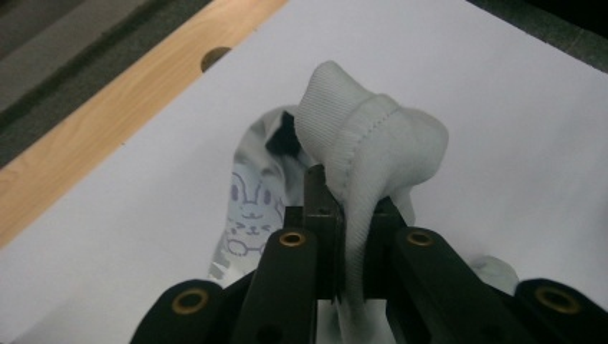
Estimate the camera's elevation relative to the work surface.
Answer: It's 28.9 centimeters up.
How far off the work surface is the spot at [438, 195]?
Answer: It's 0.0 centimeters up.
